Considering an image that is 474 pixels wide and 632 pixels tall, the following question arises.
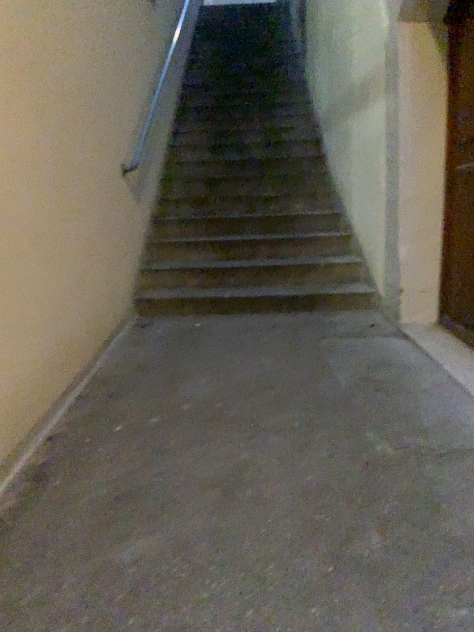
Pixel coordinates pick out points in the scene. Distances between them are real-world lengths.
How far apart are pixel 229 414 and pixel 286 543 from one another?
2.60 ft

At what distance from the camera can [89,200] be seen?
2691mm

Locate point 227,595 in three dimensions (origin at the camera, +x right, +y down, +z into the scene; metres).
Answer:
(-0.02, 0.66, 1.22)

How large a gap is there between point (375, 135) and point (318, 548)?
2.92 meters

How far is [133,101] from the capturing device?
3785 millimetres

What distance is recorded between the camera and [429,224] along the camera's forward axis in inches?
119

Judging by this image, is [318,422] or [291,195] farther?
[291,195]

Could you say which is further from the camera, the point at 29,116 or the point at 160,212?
the point at 160,212

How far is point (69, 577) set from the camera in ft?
4.28

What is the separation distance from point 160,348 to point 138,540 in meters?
1.66

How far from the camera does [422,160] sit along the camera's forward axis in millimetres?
2982

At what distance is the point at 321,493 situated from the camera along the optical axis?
157 centimetres

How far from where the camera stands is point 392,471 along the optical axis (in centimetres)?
166

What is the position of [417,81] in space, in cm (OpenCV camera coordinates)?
(99, -125, 290)

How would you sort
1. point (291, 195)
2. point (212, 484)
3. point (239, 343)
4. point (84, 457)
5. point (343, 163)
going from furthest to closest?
1. point (291, 195)
2. point (343, 163)
3. point (239, 343)
4. point (84, 457)
5. point (212, 484)

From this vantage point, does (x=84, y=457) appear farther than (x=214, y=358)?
No

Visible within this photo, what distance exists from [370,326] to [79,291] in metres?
1.72

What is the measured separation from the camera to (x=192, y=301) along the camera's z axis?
148 inches

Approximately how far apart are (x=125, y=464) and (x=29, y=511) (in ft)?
1.11

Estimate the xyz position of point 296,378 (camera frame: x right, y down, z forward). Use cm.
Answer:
(28, 32, 248)

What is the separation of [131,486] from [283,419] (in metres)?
0.66

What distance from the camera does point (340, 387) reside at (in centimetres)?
233

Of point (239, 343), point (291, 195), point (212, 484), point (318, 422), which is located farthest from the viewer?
point (291, 195)
